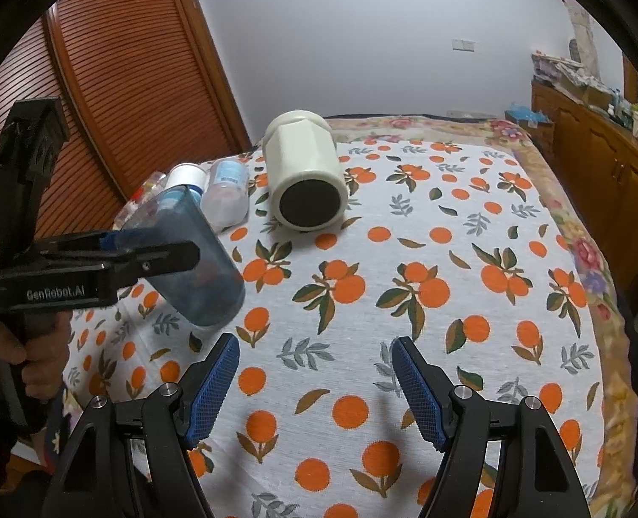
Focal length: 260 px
Is the orange-print tablecloth at pixel (428, 260) at less than 3.4 inches from the camera? (Y/N)
Answer:
N.
Depth-wise, which is further back, the point at (359, 90) or the point at (481, 329)?
Answer:
The point at (359, 90).
Is the distance from the camera to the point at (319, 482) smaller than the distance from the camera to the point at (500, 89)? (Y/N)
Answer:
Y.
Which is further off, the point at (417, 119) or the point at (507, 328)?
Answer:
The point at (417, 119).
What's the camera's distance to the point at (237, 433)? (in inches) A rough figure will do.
Answer:
5 inches.
Can you measure the orange-print tablecloth at pixel (428, 260) to the point at (481, 329)? (in inches) A rough figure will do.
Answer:
3 inches.
If I drew a straight line from the point at (237, 433) to the point at (500, 89), how long would it be? (in inches) A rough figure will do.
Answer:
96 inches.
Tell me the distance between the point at (417, 119) and the point at (319, 482). (in inches) A rough figure will do.
Answer:
57 inches.
